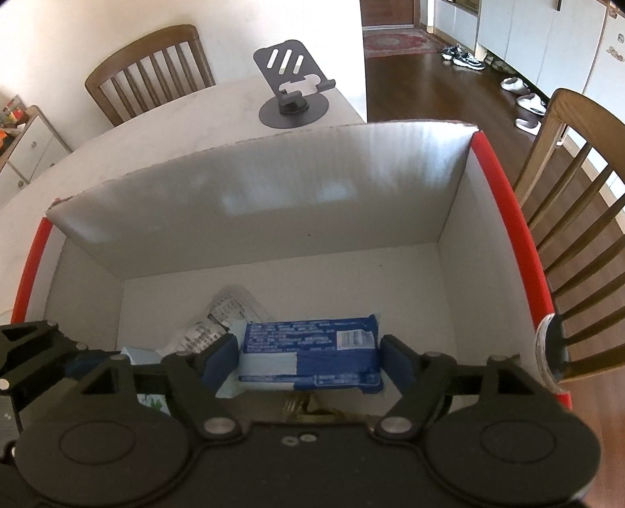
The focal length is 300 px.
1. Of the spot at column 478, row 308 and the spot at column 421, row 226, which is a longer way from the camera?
The spot at column 421, row 226
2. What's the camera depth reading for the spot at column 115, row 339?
Around 0.207 metres
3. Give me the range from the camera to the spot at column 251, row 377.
Around 0.122 metres
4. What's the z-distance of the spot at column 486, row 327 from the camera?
Around 0.129 metres
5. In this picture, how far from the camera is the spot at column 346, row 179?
Around 0.155 metres
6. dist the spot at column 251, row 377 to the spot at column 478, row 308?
Around 0.119 metres
